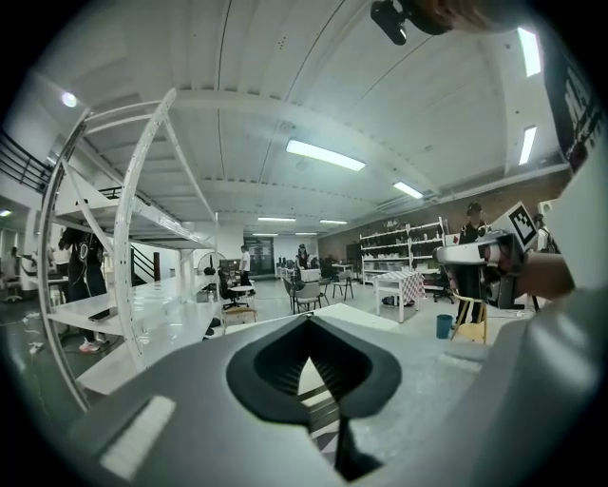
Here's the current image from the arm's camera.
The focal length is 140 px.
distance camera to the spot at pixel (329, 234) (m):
5.66
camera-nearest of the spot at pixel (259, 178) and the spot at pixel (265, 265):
spot at pixel (259, 178)
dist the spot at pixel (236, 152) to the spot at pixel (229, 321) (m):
3.16
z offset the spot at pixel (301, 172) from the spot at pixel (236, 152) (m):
0.76
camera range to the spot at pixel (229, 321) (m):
2.55
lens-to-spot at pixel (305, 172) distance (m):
2.68
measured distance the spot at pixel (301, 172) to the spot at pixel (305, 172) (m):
0.08
